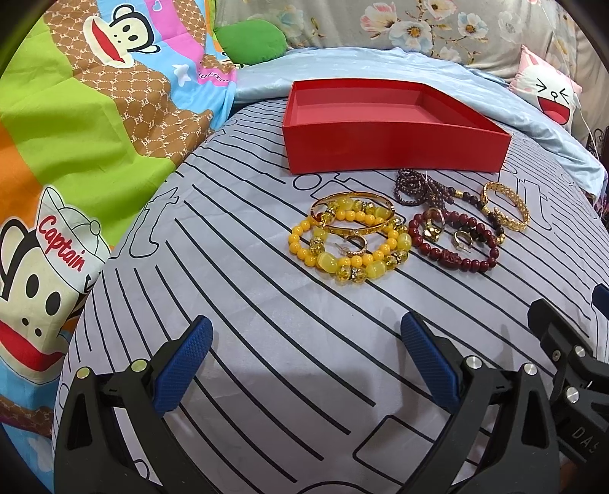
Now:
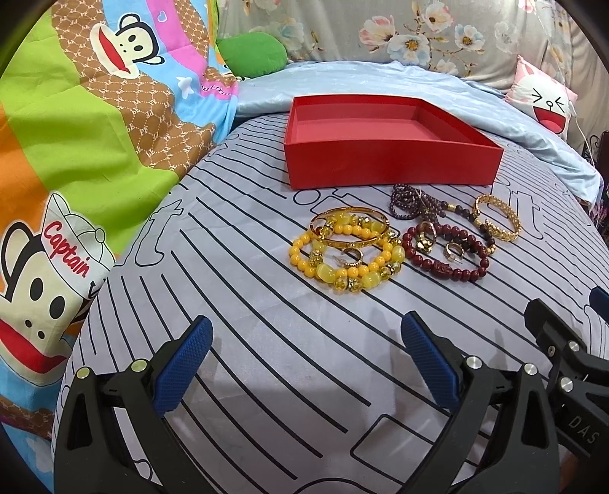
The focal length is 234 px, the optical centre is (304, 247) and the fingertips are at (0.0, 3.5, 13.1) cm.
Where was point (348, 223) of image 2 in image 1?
[350, 209]
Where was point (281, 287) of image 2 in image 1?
[280, 278]
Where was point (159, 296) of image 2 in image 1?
[153, 290]
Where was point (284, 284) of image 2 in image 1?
[284, 274]
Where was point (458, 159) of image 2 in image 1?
[465, 144]
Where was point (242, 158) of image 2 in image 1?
[240, 143]
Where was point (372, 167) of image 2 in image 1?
[376, 151]
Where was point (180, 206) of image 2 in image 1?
[176, 195]
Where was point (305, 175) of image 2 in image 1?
[306, 159]
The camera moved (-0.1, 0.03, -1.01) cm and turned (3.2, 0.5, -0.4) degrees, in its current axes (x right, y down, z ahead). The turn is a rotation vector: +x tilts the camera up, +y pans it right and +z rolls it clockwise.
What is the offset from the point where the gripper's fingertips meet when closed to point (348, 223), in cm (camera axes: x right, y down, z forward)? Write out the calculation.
In image 1: (350, 209)
Lens distortion: small
Without the rotation = (350, 209) rotated by (-3.2, -0.5, 0.4) degrees = (348, 223)
Parallax in x = 348 - 348 = 0 px, too small to triangulate
Depth by eye ≈ 18.1 cm
Right of the camera = (x - centre x) · depth / focal length = (348 - 304) · 18.1 / 234 = 3.4 cm
Down from the camera = (y - centre y) · depth / focal length = (223 - 247) · 18.1 / 234 = -1.9 cm
Offset = (right, down, depth) - fingertips = (3.4, -1.9, 18.1) - (0.0, 3.5, 13.1) = (3.4, -5.4, 5.0) cm
Would the fingertips close on that exact spot? no
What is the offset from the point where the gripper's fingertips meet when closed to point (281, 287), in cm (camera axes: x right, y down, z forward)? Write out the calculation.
In image 1: (280, 278)
Lens distortion: small
Without the rotation = (280, 278) rotated by (-3.2, -0.5, 0.4) degrees = (277, 291)
Parallax in x = 277 - 281 = -4 px, too small to triangulate
Depth by eye ≈ 15.2 cm
Right of the camera = (x - centre x) · depth / focal length = (281 - 304) · 15.2 / 234 = -1.5 cm
Down from the camera = (y - centre y) · depth / focal length = (287 - 247) · 15.2 / 234 = 2.6 cm
Offset = (right, down, depth) - fingertips = (-1.5, 2.6, 15.2) - (0.0, 3.5, 13.1) = (-1.5, -0.9, 2.1) cm
Would the fingertips close on that exact spot? no
